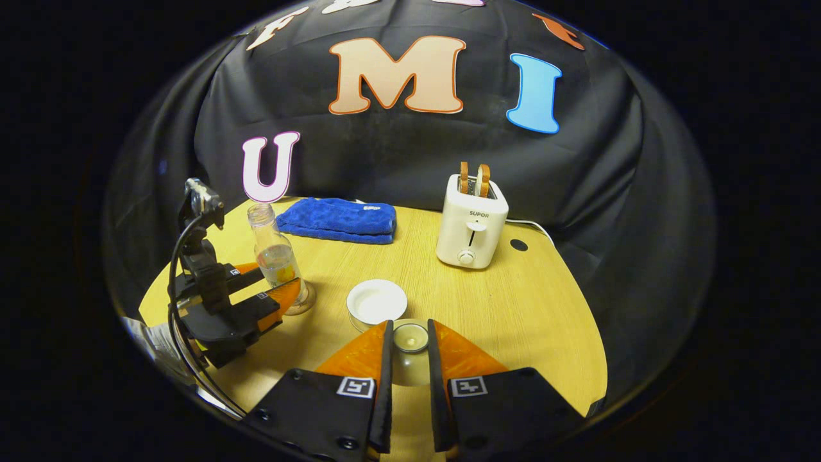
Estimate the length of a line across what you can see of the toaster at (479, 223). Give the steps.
Real span ≈ 12.1 cm
Edges: (442, 217), (502, 227)
Span in pixels = √((502 − 442)² + (227 − 217)²) = 61 px
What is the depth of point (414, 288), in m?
0.389
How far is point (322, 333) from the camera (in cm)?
27.6
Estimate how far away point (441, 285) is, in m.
0.401
